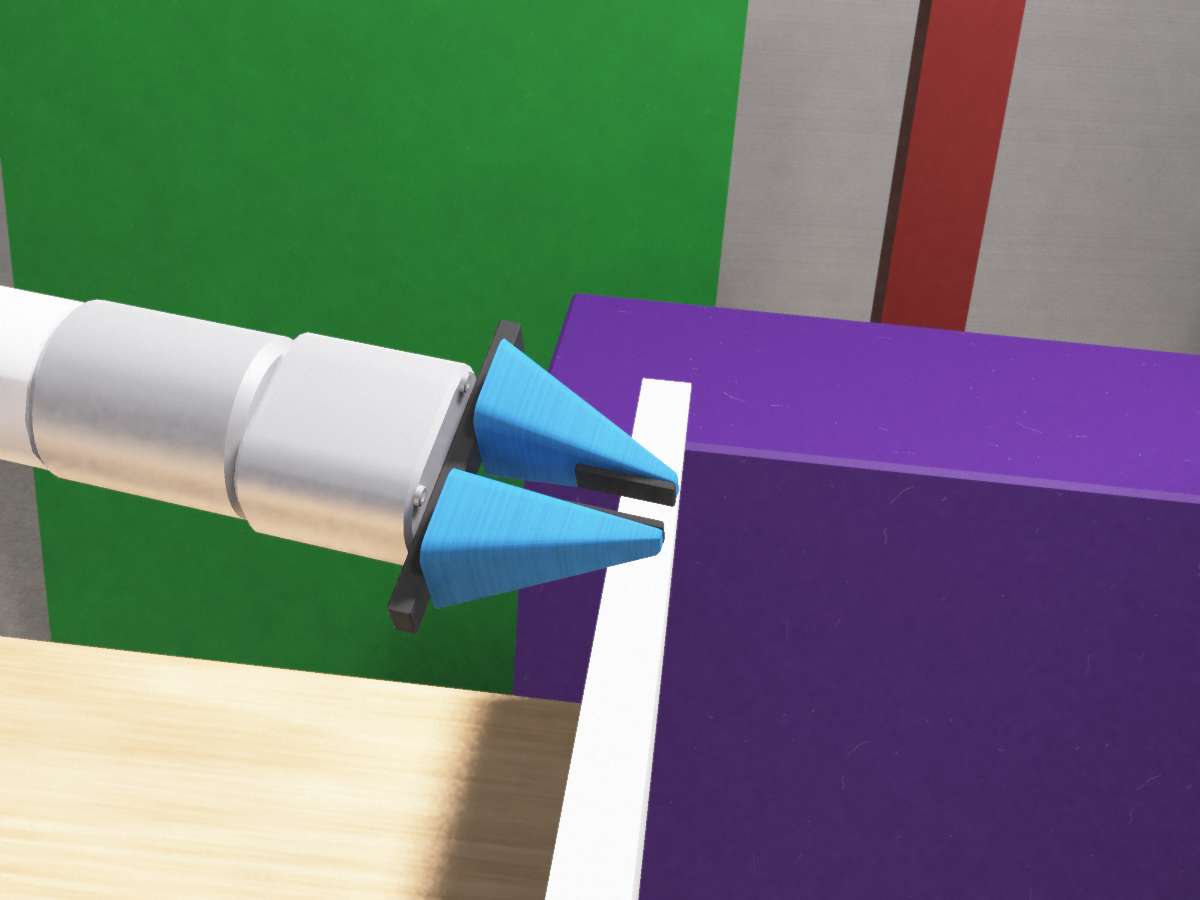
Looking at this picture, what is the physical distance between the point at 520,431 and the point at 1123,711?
2.611 ft

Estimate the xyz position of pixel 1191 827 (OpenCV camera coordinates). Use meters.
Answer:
(0.418, 0.267, 1.094)

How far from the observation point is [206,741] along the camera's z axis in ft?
2.157

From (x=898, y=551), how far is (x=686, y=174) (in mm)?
461

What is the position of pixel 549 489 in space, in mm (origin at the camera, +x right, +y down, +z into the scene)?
(-34, 26, 1027)

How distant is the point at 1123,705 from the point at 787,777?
0.778ft

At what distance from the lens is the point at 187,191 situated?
1396 mm

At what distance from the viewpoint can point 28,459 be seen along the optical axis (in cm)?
40.4

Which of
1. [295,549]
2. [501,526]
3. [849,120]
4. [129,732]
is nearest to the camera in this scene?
[501,526]

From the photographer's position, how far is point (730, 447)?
1004 millimetres

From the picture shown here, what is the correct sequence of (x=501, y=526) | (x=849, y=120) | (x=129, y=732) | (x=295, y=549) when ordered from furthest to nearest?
(x=849, y=120) > (x=295, y=549) > (x=129, y=732) > (x=501, y=526)

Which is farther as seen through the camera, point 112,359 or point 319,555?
point 319,555

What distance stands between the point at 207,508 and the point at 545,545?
0.092m

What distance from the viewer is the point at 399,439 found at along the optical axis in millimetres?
374

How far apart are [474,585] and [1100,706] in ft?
2.591

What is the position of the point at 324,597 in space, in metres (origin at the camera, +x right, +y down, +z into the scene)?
(-0.280, 0.150, 1.572)

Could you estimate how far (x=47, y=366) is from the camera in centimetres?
38.8

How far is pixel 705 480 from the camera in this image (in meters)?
1.012

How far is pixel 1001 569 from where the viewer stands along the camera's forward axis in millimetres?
1019

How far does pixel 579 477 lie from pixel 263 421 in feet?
0.259

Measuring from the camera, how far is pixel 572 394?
38.8cm

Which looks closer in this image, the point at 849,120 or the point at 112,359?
the point at 112,359
